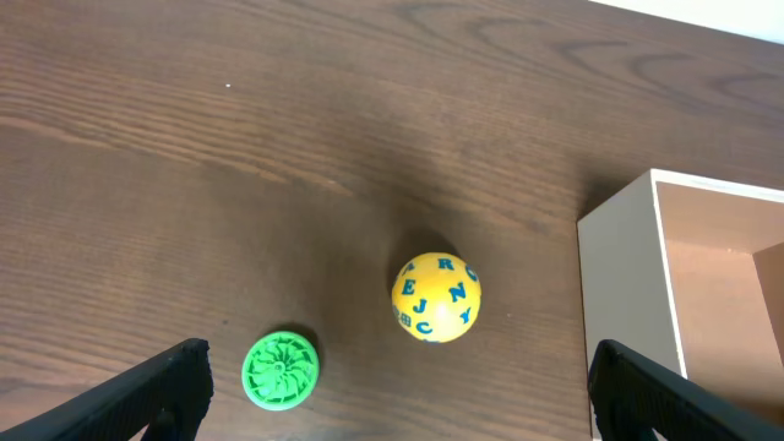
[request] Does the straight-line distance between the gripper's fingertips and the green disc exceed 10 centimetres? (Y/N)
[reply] Y.
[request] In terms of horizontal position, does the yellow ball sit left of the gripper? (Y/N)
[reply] N.
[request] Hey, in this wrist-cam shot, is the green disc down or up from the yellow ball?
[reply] Down.
